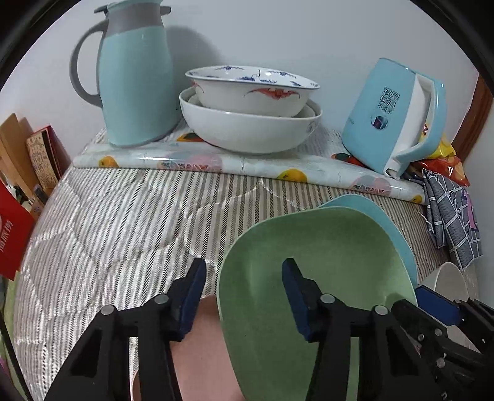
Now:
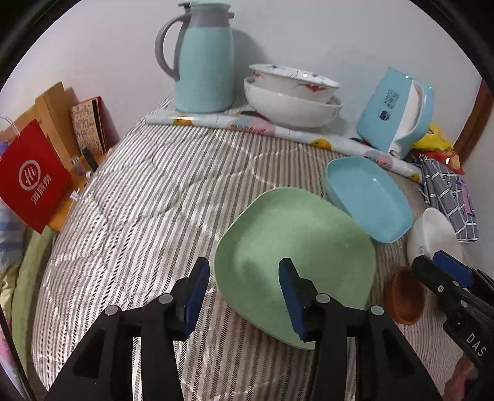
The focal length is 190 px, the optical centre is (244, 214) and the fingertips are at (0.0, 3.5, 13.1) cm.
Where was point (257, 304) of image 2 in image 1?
out of view
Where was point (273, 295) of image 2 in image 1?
out of view
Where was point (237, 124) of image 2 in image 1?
[169, 161]
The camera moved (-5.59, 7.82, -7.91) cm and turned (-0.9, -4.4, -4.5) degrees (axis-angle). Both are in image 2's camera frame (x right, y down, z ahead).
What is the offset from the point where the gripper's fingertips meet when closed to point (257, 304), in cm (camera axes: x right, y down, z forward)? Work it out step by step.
Same point in image 1: out of view, so can't triangulate
Depth by eye ≈ 14.5 cm
Right of the camera ≈ 1.2 cm
Down from the camera ≈ 7.5 cm
From the fingertips = (right, down, depth) - fingertips = (1.2, 7.5, 14.5) - (0.0, 3.5, 13.1) = (1.2, 4.0, 1.4) cm
If I closed now, would that point be between the fingertips? no
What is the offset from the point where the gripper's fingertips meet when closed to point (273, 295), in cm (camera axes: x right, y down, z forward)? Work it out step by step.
Same point in image 1: out of view, so can't triangulate
Depth by eye ≈ 15.6 cm
Right of the camera ≈ 2.6 cm
Down from the camera ≈ 7.1 cm
From the fingertips = (right, down, depth) - fingertips = (2.6, 7.1, 15.6) - (0.0, 3.5, 13.1) = (2.6, 3.6, 2.5) cm
If I closed now, would that point be between the fingertips? no
